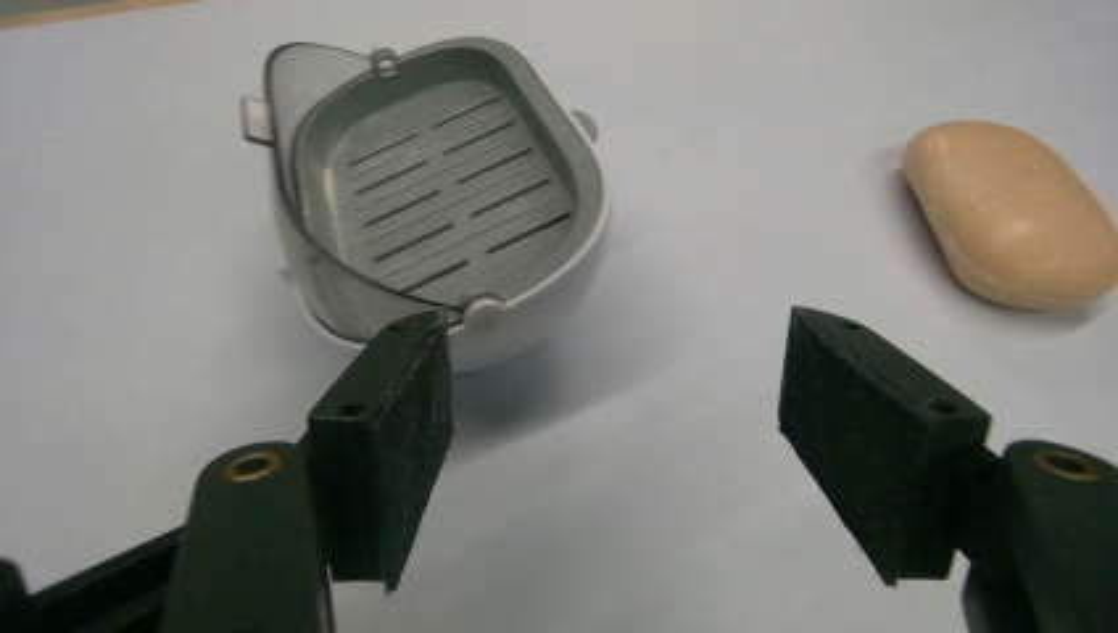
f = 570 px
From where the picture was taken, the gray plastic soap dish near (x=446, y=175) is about eighteen centimetres away.
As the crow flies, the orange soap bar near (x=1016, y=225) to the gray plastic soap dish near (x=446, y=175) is nineteen centimetres.
